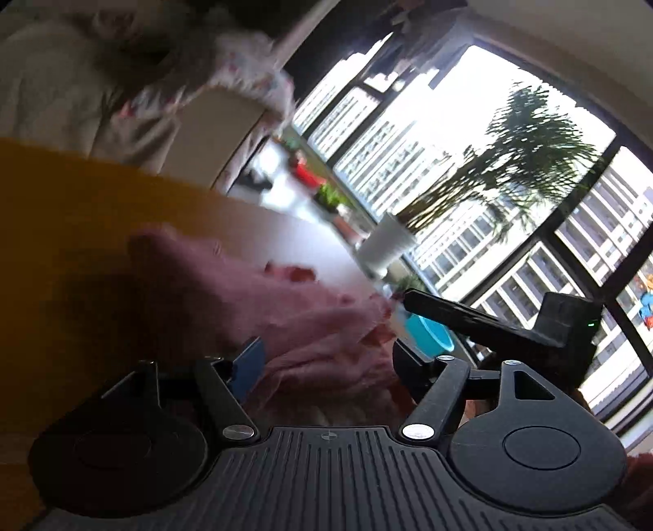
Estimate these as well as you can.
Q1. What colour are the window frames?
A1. Black or very dark

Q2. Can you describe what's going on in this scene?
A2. A black gripper is in front of a wooden table with a crumpled pink cloth on it. Behind the table, a potted plant with long green leaves stands by large dark-framed windows, and tall buildings are visible outside. The view is tilted to one side.

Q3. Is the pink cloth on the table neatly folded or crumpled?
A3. Crumpled

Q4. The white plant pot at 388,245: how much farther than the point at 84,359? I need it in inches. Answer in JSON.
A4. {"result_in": 75.7}

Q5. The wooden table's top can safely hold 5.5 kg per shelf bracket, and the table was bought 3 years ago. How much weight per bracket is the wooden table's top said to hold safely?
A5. It is said to hold 5.5 kg per bracket.

